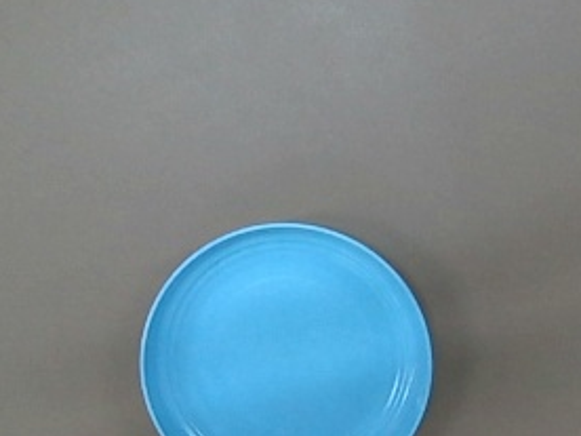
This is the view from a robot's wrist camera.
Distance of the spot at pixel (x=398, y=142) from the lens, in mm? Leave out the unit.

553

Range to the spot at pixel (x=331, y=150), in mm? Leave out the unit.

555

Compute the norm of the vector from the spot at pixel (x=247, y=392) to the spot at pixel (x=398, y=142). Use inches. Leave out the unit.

8.0

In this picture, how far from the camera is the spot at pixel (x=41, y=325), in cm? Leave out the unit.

57.7

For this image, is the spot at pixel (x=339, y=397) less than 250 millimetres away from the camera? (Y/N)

N.

